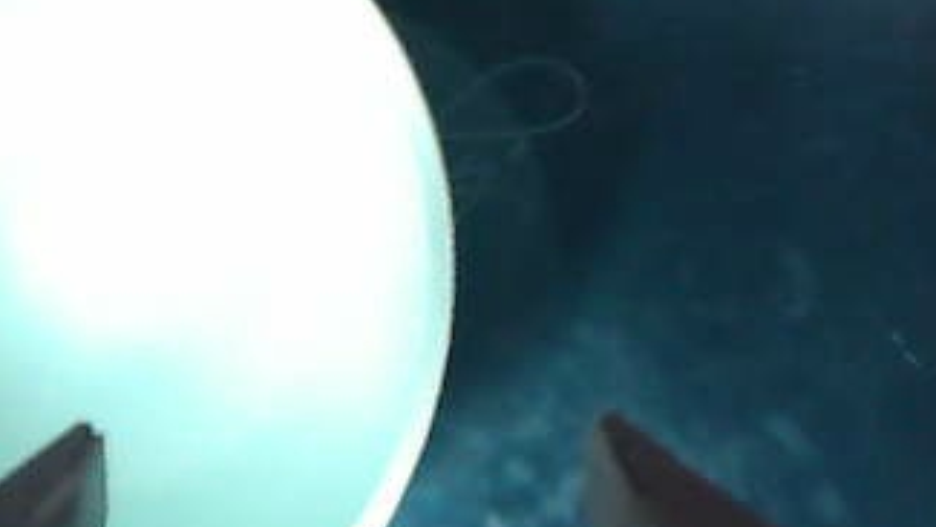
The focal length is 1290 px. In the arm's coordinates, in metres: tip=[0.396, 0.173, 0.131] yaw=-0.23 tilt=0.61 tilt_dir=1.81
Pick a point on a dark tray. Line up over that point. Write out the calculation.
Dark tray: at (779, 275)
Where the gripper would land: (434, 445)
Gap right in the picture ~ 0.042 m
Gap up in the picture ~ 0.024 m
Picture right, in the arm's axes = (cos(yaw), sin(yaw)) = (cos(-0.23), sin(-0.23)) = (0.974, -0.228)
Picture up, in the arm's axes = (-sin(yaw), cos(yaw)) = (0.228, 0.974)
Move = gap right * picture right + gap up * picture up = 0.042 * (0.974, -0.228) + 0.024 * (0.228, 0.974) = (0.046, 0.014) m
New position = tip + move = (0.396, 0.173) + (0.046, 0.014) = (0.442, 0.187) m
Length of the move = sqrt(0.046**2 + 0.014**2) = 0.048 m
Already lined up (within 0.02 m)? 0.048 >= 0.02, so no
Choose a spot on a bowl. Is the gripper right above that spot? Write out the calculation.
Bowl: at (33, 275)
Where the gripper would land: (434, 445)
Gap right in the picture ~ -0.082 m
Gap up in the picture ~ 0.025 m
Picture right, in the arm's axes = (cos(yaw), sin(yaw)) = (cos(-0.23), sin(-0.23)) = (0.974, -0.228)
Picture up, in the arm's axes = (-sin(yaw), cos(yaw)) = (0.228, 0.974)
Move = gap right * picture right + gap up * picture up = -0.082 * (0.974, -0.228) + 0.025 * (0.228, 0.974) = (-0.074, 0.043) m
New position = tip + move = (0.396, 0.173) + (-0.074, 0.043) = (0.322, 0.216) m
Length of the move = sqrt((-0.074)**2 + 0.043**2) = 0.086 m
Lined up (within 0.02 m)? 0.086 >= 0.02, so no
